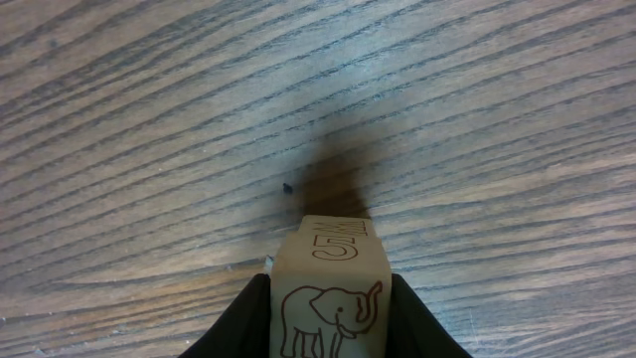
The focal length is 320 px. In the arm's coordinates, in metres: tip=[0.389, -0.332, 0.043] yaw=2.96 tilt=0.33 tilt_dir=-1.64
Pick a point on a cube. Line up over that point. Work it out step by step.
Cube: at (333, 253)
Spot straight below the gripper: (316, 294)
Gap right in the picture ~ 0.005 m
Gap up in the picture ~ 0.011 m
Picture right, in the arm's axes = (cos(yaw), sin(yaw)) = (cos(2.96), sin(2.96)) = (-0.984, 0.181)
Picture up, in the arm's axes = (-sin(yaw), cos(yaw)) = (-0.181, -0.984)
Move = gap right * picture right + gap up * picture up = 0.005 * (-0.984, 0.181) + 0.011 * (-0.181, -0.984) = (-0.007, -0.010) m
New position = tip + move = (0.389, -0.332) + (-0.007, -0.010) = (0.382, -0.342) m
Length of the move = sqrt((-0.007)**2 + (-0.010)**2) = 0.012 m
Lined up before the move (within 0.02 m)? 0.012 < 0.02, so yes
